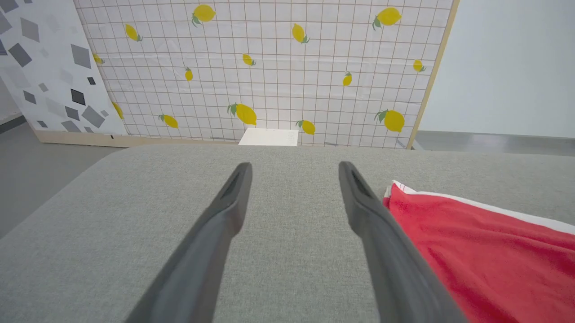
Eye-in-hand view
How far is the lemon-print panel at (269, 67) from where the picture was taken in centimeters? Leave out the unit. -> 72.7
What's the depth of the surface at (96, 152) in this frame in centimeters? Leave out the unit. -> 94.0
Give the depth of the surface at (331, 187) relative to the camera. (in centimeters) Leave out the unit. -> 28.9
Tell me if the surface at (45, 139) is nearer to the camera than 42 centimeters. Return a boolean. -> False
the camera and the surface at (230, 114) more than 200 centimeters apart? Return a boolean. -> False
Is the camera closer to the surface at (448, 103) than to the surface at (274, 298)? Return a boolean. -> False
Checking: how far is the surface at (79, 303) from my camera right now in centimeters? Leave out the unit. -> 17.6
